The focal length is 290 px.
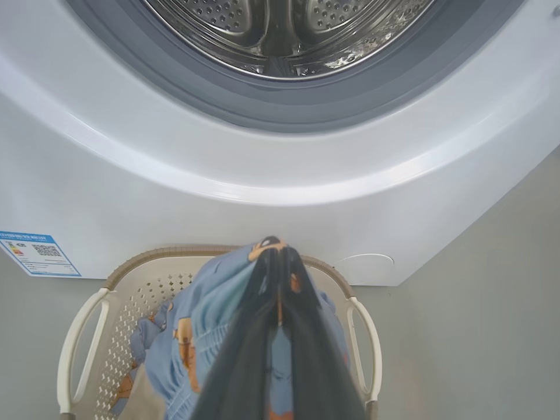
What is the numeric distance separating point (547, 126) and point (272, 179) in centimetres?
26.8

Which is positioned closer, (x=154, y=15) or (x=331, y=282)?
(x=154, y=15)

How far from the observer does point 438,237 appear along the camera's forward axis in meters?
0.39

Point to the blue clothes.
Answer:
(206, 309)

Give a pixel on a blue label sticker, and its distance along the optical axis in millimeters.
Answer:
[33, 251], 331 millimeters

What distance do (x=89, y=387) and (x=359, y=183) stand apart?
318mm

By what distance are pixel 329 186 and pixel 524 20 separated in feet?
0.68

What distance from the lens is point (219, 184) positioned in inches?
11.37

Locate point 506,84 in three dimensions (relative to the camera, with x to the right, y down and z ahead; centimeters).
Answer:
(19.7, -10.9, 23.3)

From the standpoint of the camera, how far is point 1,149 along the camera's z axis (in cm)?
21.9

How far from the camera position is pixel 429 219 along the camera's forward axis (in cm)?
35.2

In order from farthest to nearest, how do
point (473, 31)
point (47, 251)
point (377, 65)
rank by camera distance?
1. point (47, 251)
2. point (377, 65)
3. point (473, 31)

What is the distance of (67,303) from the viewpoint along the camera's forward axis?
0.40 metres

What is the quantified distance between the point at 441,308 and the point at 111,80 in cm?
59.2

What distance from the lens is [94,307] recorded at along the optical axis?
266mm

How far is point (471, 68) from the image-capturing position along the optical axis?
221 mm

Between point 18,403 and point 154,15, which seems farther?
point 18,403

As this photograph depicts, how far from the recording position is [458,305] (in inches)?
20.68

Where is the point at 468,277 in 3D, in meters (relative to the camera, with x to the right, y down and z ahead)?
(0.387, 0.140, 0.573)
